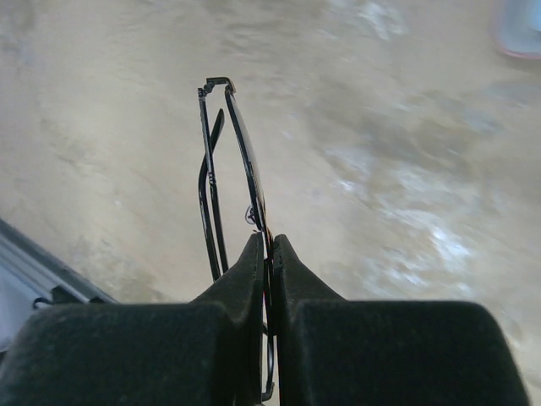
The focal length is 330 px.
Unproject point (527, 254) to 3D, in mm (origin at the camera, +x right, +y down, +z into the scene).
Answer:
(134, 25, 175)

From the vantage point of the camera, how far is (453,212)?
0.18 metres

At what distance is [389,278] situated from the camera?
0.717ft

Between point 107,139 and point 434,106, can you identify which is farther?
point 107,139

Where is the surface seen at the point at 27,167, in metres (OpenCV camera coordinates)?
(-0.303, -0.049, 0.400)

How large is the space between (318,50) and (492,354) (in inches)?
7.41

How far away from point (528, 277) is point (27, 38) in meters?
0.45

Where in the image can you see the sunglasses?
(249,172)

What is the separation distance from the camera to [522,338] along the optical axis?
190 mm

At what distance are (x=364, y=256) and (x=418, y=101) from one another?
102 mm

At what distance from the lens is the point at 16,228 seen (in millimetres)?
478

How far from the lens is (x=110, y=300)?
0.41 meters

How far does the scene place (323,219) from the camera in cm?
22.7

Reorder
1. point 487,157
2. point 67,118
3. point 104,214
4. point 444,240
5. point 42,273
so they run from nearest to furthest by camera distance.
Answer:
point 487,157 → point 444,240 → point 67,118 → point 104,214 → point 42,273

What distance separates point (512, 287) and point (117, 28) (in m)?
0.33

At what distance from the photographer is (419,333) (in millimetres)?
37

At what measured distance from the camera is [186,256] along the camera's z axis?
311 millimetres

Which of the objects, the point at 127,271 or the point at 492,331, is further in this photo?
the point at 127,271
